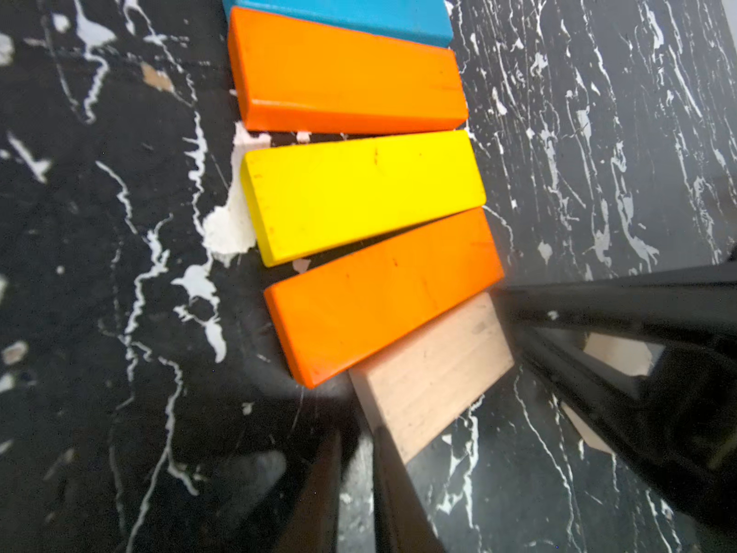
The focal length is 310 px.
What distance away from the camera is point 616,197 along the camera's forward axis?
20.8 centimetres

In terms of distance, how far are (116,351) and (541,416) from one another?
0.165m

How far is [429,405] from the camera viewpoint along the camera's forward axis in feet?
0.322

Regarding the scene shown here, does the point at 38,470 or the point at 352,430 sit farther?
the point at 352,430

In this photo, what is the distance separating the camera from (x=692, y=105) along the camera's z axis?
1.000 ft

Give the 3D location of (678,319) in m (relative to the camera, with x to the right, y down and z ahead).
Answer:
(0.084, 0.011, 0.087)

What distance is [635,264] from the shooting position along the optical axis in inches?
8.22

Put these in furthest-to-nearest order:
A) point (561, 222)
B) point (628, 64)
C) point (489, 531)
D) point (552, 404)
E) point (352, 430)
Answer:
1. point (628, 64)
2. point (561, 222)
3. point (552, 404)
4. point (489, 531)
5. point (352, 430)

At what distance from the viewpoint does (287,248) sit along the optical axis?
0.083 metres

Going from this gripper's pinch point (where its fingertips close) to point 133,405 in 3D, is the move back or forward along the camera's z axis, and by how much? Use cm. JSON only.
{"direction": "back", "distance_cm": 2.0}

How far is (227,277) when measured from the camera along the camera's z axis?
90 mm

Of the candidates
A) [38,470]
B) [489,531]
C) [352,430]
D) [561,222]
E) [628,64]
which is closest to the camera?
[38,470]

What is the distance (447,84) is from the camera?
12.4 cm

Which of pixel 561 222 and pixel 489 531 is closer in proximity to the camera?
pixel 489 531

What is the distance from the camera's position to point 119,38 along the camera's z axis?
0.276ft

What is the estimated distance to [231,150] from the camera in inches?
3.75

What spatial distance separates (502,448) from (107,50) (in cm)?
18.8

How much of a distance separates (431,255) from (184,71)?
9.5 centimetres

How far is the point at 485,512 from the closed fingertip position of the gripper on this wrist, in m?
0.069

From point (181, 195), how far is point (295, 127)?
41mm

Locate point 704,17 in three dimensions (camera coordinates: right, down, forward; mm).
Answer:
(389, -280, 365)

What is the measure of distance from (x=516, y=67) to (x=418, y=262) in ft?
0.471

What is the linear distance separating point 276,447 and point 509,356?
0.283 ft

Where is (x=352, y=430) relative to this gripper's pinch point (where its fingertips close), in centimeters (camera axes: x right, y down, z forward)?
(-0.2, -0.1, 0.7)

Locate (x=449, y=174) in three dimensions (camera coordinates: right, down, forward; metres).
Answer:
(0.029, -0.035, 0.114)

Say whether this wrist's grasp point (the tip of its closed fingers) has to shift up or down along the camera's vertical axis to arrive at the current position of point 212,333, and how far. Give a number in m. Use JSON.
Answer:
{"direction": "up", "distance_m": 0.033}

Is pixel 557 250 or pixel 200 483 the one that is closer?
pixel 200 483
